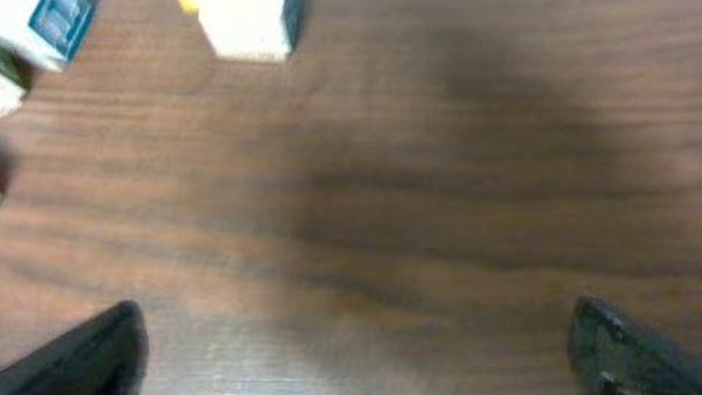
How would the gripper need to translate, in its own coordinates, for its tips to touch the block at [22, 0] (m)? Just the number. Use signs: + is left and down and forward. [+0.123, -0.054, +0.116]
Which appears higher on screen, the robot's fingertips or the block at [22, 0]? the block at [22, 0]
